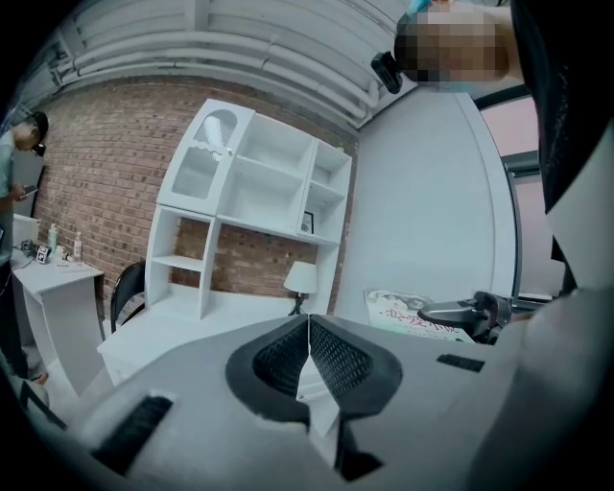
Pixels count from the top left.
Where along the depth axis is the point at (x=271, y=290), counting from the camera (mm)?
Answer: 1010 millimeters
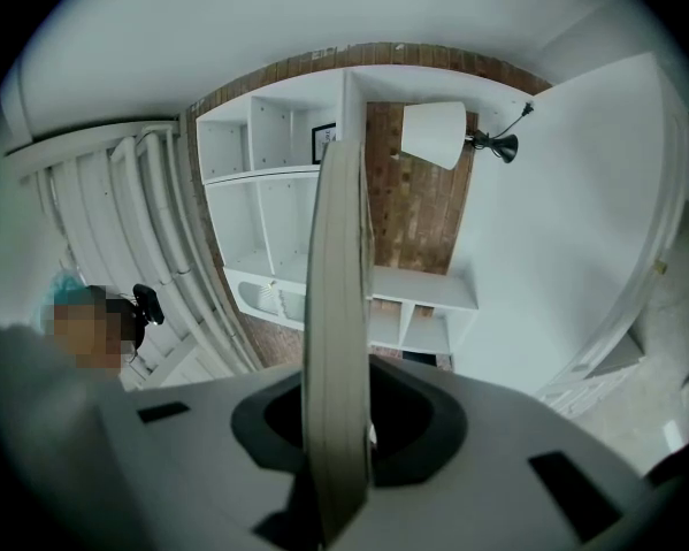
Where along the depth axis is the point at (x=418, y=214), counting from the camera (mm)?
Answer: 707 millimeters
